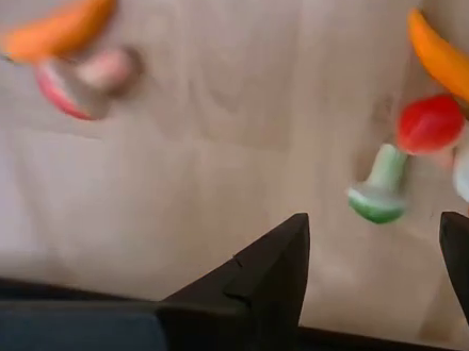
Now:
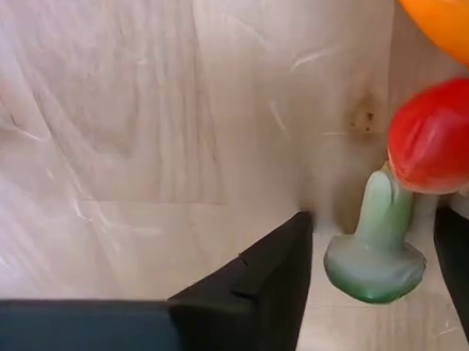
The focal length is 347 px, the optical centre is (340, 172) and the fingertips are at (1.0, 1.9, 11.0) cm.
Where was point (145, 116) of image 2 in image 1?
[252, 88]
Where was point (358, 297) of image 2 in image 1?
[366, 214]
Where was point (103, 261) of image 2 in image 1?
[195, 181]
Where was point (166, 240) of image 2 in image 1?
[244, 172]
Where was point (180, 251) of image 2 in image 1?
[250, 181]
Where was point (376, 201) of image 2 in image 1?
[385, 160]
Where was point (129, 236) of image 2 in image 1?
[218, 166]
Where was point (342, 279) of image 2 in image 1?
[359, 202]
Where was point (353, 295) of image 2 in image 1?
[364, 212]
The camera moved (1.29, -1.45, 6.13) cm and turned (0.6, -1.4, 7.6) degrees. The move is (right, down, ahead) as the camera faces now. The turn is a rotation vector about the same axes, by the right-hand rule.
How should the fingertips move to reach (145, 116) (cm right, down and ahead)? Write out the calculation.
In image 1: (252, 88)
Lens distortion: small
Corrected for the turn = (252, 88) rotated by (-0.6, 1.4, -7.6) degrees = (251, 104)
Parallax in x = 251 - 145 = 106 px
Pixels from centre = 251 - 340 = -89 px
Depth = (focal length × move right - pixels from centre × move ahead) / parallax = (347 × 1.29 - (-89) × 6.13) / 106 = (447.63 - (-545.57)) / 106 = 993.2 / 106 = 9.4 cm
Right of the camera = (x - centre x) × depth / focal length = (145 - 340) × 9.4 / 347 = -5.3 cm
Down from the camera = (y - centre y) × depth / focal length = (116 - 172) × 9.4 / 347 = -1.5 cm
Offset = (right, down, depth) - fingertips = (-5.3, -1.5, 9.4) - (1.0, 1.9, 11.0) = (-6.3, -3.4, -1.6) cm
Is that point where the fingertips would close? no
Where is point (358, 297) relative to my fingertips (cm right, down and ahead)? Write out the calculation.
In image 1: (366, 214)
Lens distortion: small
Corrected for the turn = (366, 214) rotated by (-0.6, 1.4, -7.6) degrees = (380, 213)
Parallax in y = 213 - 297 = -84 px
Pixels from centre = 213 - 172 = 41 px
Depth = (focal length × move down - pixels from centre × move ahead) / parallax = (347 × (-1.45) - 41 × 6.13) / (-84) = (-503.15 - 251.33) / (-84) = -754.48 / (-84) = 9.0 cm
Right of the camera = (x - centre x) × depth / focal length = (358 - 340) × 9.0 / 347 = 0.5 cm
Down from the camera = (y - centre y) × depth / focal length = (297 - 172) × 9.0 / 347 = 3.2 cm
Offset = (right, down, depth) - fingertips = (0.5, 3.2, 9.0) - (1.0, 1.9, 11.0) = (-0.5, 1.3, -2.0) cm
Is that point where the fingertips would close? yes
